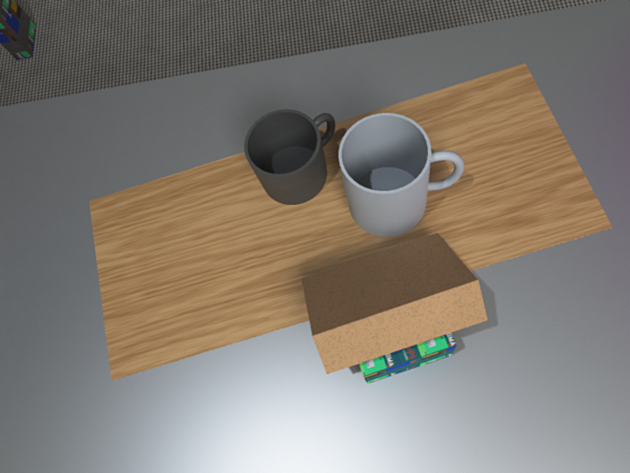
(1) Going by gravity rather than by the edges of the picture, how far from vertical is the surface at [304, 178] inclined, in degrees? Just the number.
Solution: 1
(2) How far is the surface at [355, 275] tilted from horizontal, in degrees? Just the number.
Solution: 45
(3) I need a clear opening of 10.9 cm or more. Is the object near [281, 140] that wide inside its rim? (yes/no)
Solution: No.
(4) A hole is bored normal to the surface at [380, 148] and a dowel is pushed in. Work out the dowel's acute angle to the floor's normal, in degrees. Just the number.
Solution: 90
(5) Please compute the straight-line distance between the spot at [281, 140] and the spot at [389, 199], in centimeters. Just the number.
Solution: 19.2
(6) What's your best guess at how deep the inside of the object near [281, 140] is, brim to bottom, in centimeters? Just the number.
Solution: 7.2
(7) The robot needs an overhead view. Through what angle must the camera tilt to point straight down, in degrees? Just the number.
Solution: 23
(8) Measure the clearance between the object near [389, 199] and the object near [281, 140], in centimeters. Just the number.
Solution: 3.1
